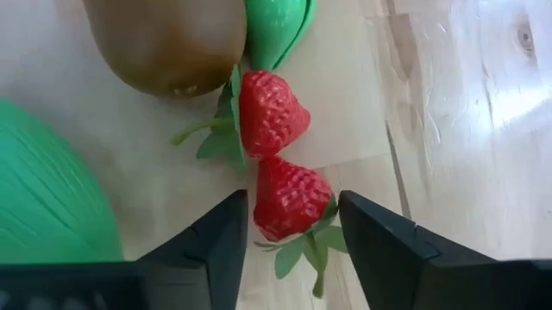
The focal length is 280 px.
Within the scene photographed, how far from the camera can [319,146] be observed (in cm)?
12.3

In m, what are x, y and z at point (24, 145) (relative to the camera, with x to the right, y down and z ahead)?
(-0.075, -0.002, 0.083)

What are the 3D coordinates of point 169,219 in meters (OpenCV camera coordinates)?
(-0.043, 0.027, 0.114)

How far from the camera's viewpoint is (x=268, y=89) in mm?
97

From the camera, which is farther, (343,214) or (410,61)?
(410,61)

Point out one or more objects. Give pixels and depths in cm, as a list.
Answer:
- brown kiwi [168,39]: 7.9 cm
- red strawberry [291,205]: 9.7 cm

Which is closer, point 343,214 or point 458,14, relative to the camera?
point 343,214

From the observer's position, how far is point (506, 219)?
133mm

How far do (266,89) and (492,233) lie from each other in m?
0.13

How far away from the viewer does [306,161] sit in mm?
122

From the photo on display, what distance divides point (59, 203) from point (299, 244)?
0.279 ft

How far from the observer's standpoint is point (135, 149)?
114mm

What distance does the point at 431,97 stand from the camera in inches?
5.17

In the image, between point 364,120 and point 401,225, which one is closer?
point 401,225

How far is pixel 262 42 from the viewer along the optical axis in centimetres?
10.5

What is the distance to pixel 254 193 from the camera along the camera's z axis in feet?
0.39

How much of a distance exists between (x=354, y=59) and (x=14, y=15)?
141mm

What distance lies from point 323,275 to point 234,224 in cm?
6.2
